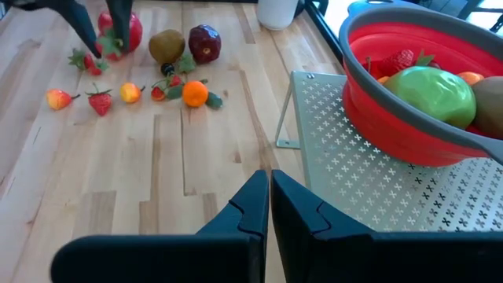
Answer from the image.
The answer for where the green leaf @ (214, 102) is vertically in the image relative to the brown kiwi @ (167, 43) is down.
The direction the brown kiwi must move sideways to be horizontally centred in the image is right.
